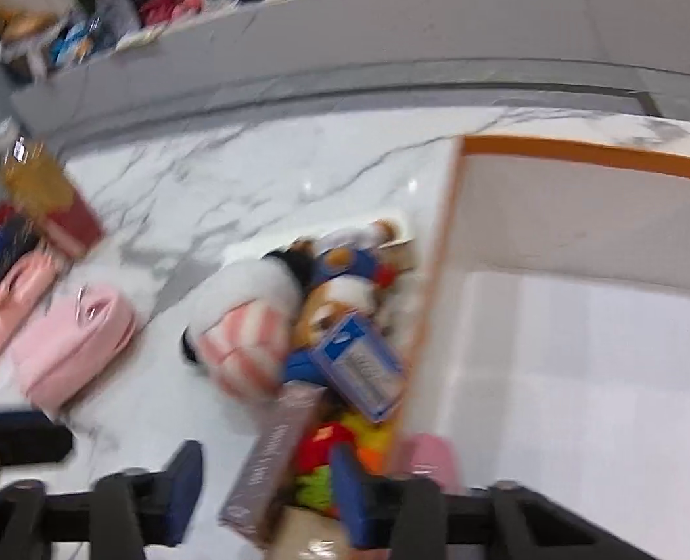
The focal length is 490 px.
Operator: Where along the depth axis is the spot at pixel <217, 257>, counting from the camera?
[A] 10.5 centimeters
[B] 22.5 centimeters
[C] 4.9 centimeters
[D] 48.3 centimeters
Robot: D
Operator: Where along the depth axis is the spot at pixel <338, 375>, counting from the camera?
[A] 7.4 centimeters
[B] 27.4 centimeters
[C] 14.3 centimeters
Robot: B
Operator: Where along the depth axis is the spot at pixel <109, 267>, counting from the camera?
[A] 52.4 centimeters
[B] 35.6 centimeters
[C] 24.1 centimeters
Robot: A
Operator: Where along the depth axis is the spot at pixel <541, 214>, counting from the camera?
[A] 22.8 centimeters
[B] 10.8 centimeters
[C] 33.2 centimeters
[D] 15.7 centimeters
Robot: C
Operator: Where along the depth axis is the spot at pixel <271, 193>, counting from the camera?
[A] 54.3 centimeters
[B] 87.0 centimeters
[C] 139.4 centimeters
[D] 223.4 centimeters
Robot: A
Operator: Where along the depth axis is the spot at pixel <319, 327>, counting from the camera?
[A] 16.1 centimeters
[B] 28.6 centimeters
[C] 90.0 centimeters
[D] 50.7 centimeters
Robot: B
